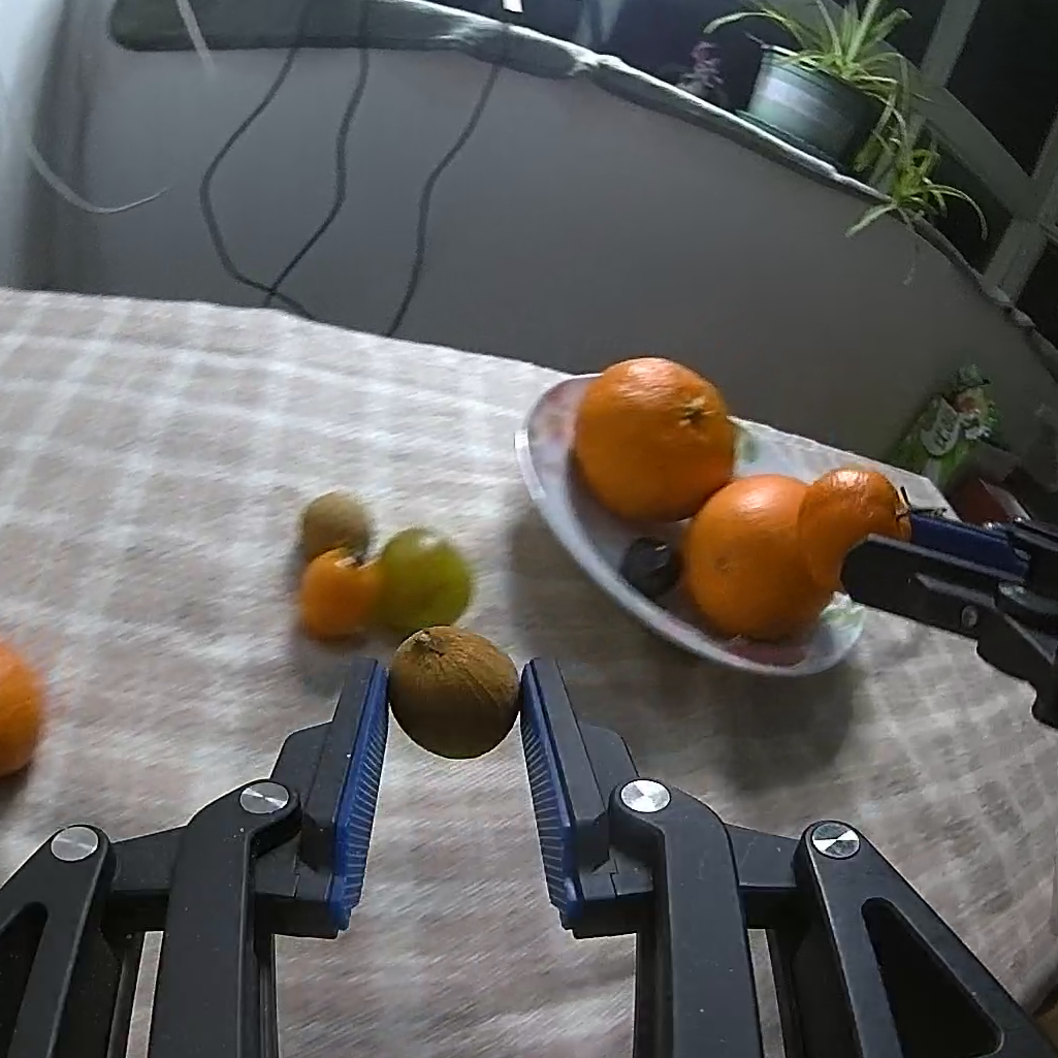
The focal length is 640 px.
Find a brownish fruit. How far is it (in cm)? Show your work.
Position in the image: (335, 525)
Edges: (300, 528), (369, 522)
Span in the image = √((369 − 300)² + (528 − 522)²) = 69 px
True span ≈ 2.4 cm
Depth = focal length × true span / span in the image = 640 × 2.4 / 69 = 22.3 cm
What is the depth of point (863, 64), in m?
0.492
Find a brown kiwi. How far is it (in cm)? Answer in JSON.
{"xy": [454, 693], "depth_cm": 11.4}
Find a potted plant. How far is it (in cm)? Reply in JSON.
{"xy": [808, 92], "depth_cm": 52.5}
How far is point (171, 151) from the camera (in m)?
0.465
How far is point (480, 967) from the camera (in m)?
0.135
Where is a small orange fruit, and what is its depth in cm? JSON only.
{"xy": [339, 592], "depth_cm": 19.1}
